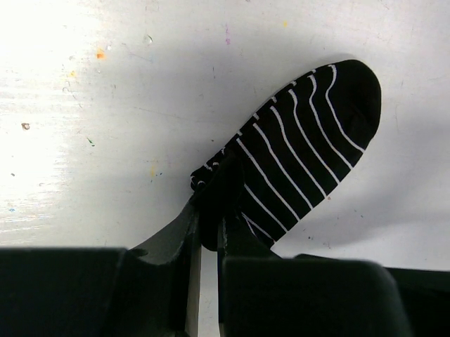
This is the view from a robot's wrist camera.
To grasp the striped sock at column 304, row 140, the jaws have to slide right.
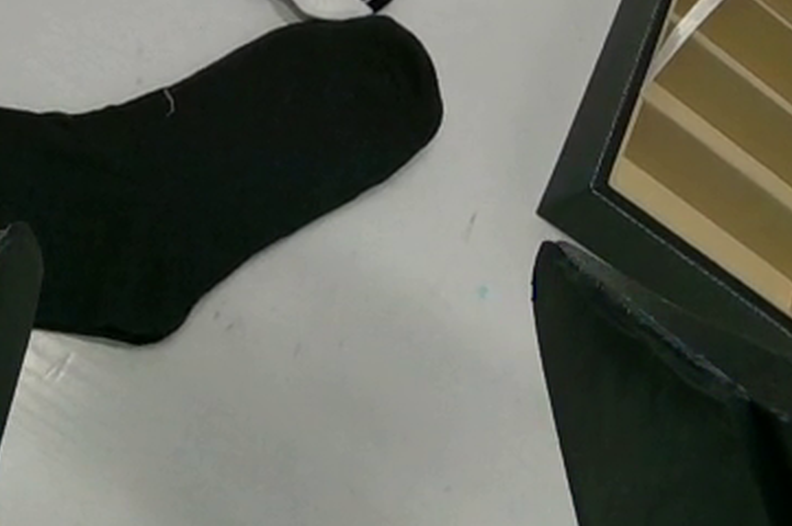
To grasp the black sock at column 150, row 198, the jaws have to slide left.
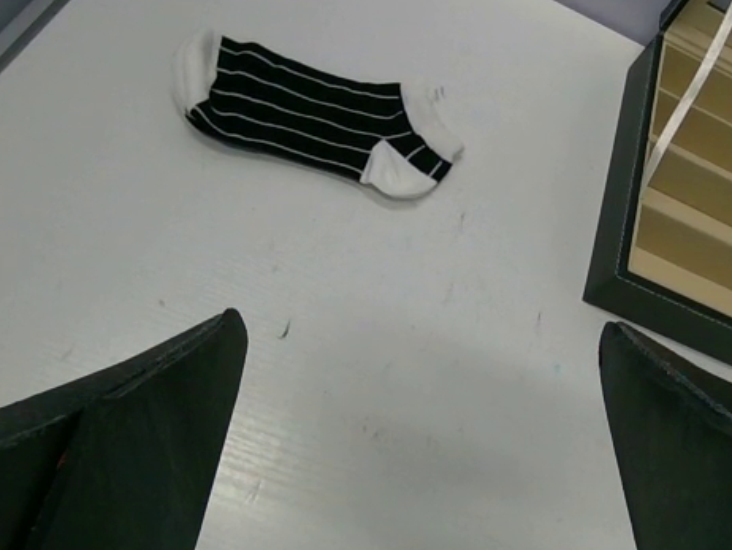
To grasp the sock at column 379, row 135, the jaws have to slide left.
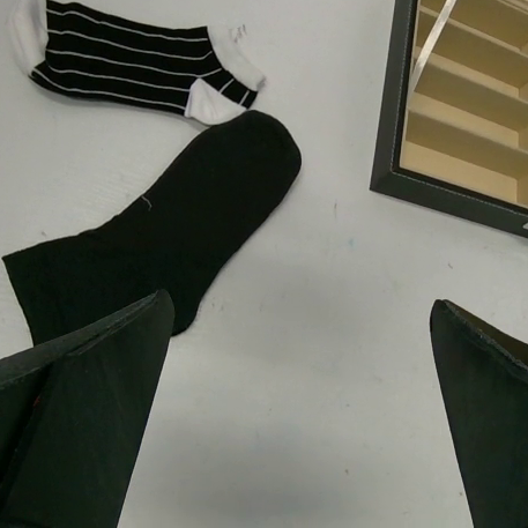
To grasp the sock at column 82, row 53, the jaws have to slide left.
